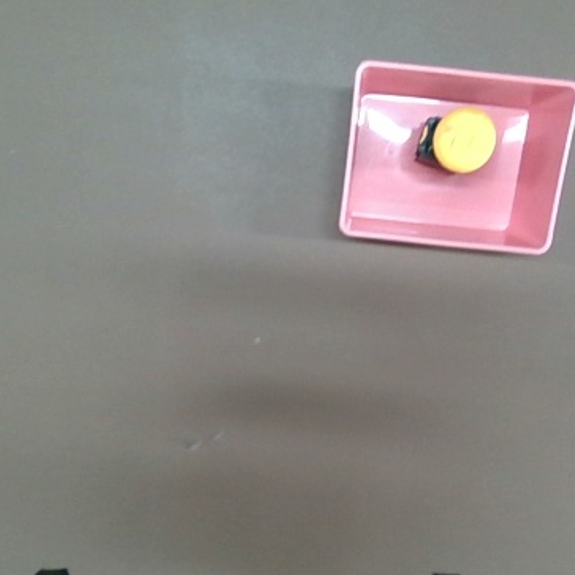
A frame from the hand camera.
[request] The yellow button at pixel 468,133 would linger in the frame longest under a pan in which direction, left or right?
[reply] right
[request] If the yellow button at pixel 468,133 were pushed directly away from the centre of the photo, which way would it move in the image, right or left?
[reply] right
